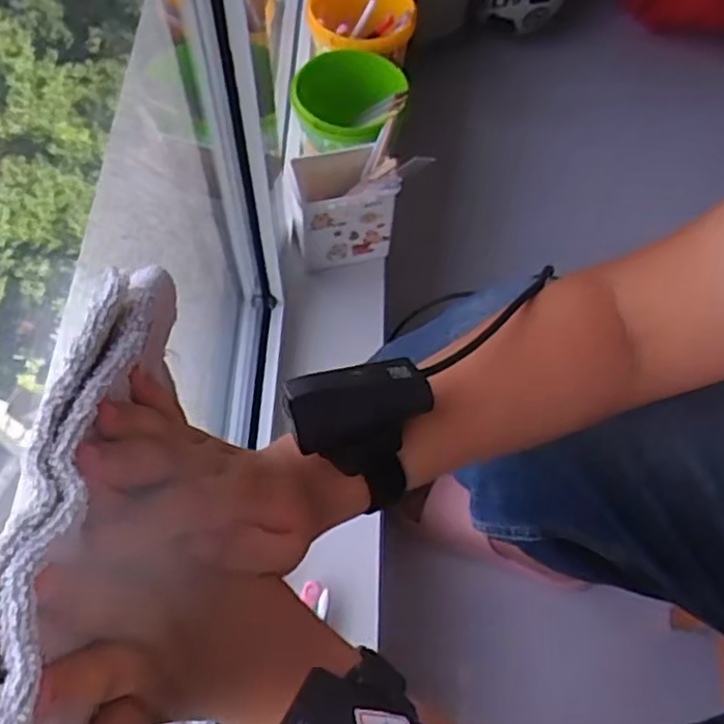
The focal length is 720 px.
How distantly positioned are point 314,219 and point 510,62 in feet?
2.56

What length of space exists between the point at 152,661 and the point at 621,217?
60.82 inches

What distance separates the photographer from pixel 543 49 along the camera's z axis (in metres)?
1.35

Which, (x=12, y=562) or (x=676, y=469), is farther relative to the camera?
(x=676, y=469)

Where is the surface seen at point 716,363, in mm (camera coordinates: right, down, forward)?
(194, 1, 390)

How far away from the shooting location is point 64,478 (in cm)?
22.0

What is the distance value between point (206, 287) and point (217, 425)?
6.04 inches

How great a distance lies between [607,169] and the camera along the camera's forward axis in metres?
1.54

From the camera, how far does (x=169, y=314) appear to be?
11.86 inches

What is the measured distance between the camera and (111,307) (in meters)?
0.26

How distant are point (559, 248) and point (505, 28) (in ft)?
1.72

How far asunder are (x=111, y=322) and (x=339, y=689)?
0.538ft

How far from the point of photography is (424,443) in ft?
1.23

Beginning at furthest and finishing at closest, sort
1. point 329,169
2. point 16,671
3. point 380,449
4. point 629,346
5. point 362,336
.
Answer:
point 362,336
point 329,169
point 629,346
point 380,449
point 16,671

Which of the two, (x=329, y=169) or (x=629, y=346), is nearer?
(x=629, y=346)

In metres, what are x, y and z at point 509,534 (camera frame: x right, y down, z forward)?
(0.108, 0.126, 0.528)

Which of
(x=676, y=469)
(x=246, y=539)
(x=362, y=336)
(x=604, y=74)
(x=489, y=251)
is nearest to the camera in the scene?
(x=246, y=539)

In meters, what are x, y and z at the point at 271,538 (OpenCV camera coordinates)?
(-0.039, 0.076, 0.313)

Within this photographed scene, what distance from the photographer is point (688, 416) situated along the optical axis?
1.445 ft

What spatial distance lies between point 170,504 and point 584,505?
314mm

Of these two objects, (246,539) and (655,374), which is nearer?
(246,539)

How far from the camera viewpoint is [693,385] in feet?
1.31

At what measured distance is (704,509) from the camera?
0.46 meters
